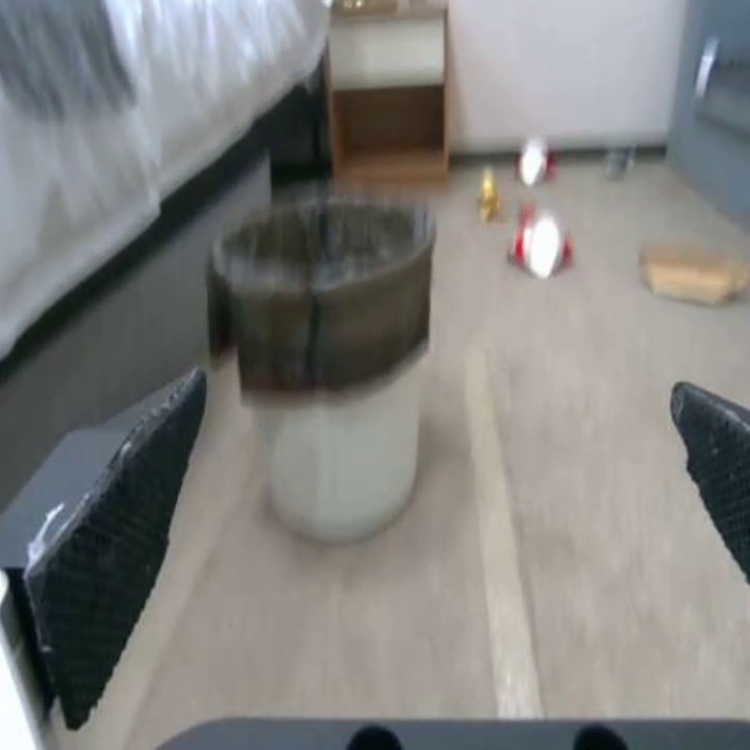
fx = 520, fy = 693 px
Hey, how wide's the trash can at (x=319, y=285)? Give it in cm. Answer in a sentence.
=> The trash can at (x=319, y=285) has a width of 19.5 cm.
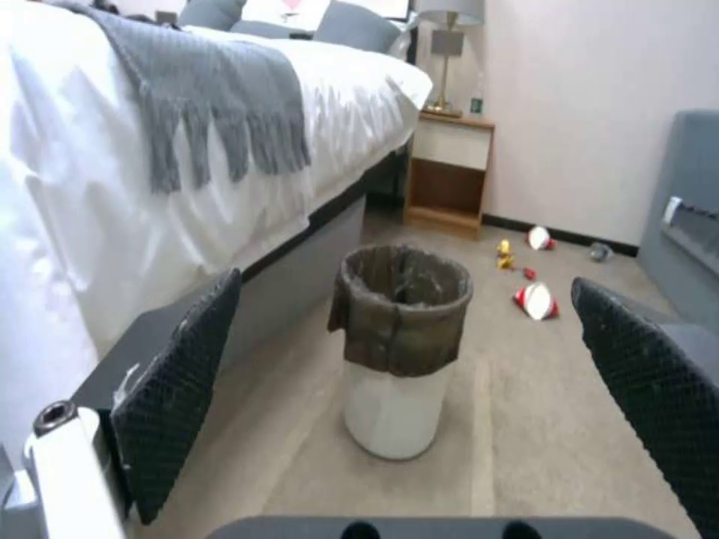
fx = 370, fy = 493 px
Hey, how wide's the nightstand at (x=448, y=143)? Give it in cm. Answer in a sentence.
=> The nightstand at (x=448, y=143) has a width of 39.7 cm.
